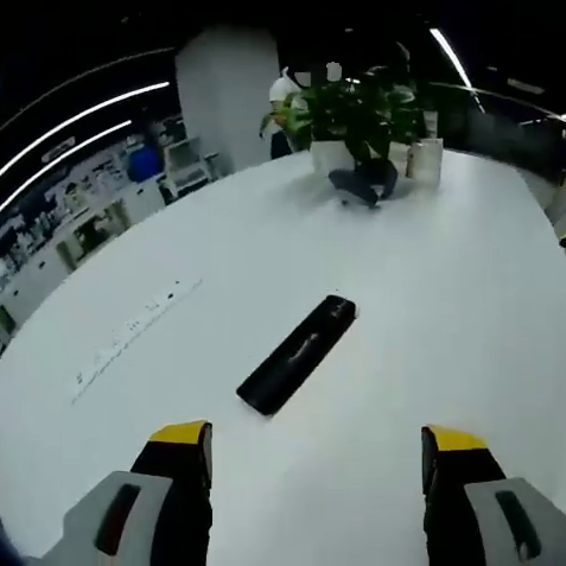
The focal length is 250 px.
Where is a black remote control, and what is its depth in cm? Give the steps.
Pixel: (297, 354)
Edge pixels: (285, 338), (315, 367)
Size in the image = sqrt((315 - 285)^2 + (367 - 338)^2) = 42 px
Actual size: about 4.0 cm
Depth = focal length * actual size / size in the image = 250 * 4.0 / 42 = 23.8 cm
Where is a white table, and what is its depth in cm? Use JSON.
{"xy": [487, 294], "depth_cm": 28.1}
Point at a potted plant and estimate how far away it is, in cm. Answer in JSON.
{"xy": [357, 114], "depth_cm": 42.0}
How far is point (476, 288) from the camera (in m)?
0.29
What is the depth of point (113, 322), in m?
0.31
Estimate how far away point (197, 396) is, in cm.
21.6
